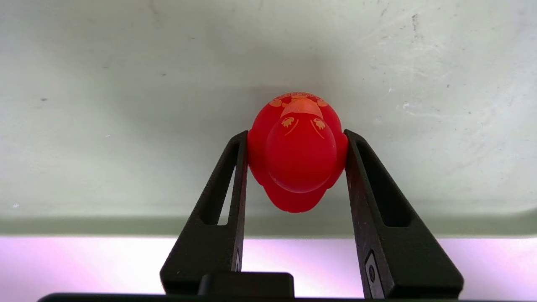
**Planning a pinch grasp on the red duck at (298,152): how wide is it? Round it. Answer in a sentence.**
The real-world width of the red duck at (298,152) is close to 5 centimetres.

